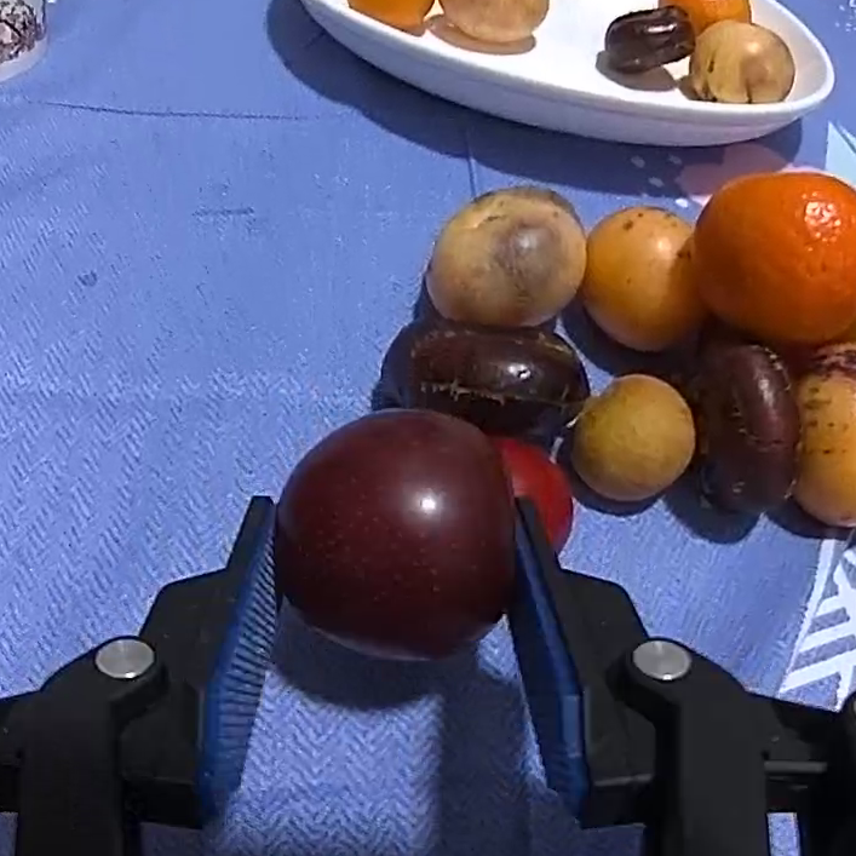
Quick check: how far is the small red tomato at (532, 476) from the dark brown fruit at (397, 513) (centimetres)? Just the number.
4.3
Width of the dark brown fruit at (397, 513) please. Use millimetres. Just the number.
36
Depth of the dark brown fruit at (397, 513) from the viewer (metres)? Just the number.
0.102
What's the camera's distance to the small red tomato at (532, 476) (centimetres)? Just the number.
13.6
